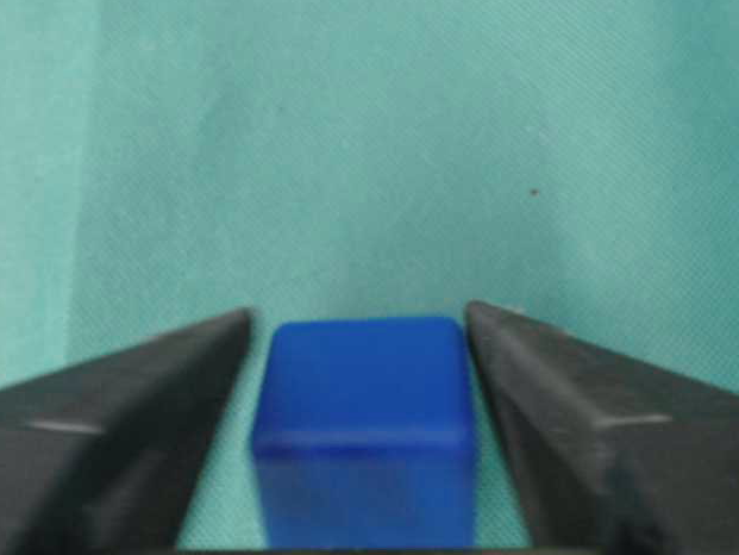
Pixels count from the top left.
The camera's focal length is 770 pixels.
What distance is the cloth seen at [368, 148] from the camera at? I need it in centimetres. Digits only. 20
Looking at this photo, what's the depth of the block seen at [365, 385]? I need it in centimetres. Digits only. 13
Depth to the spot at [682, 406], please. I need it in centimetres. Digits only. 9
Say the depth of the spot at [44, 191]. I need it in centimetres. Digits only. 21
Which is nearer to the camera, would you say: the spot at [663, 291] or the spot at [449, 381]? spot at [449, 381]
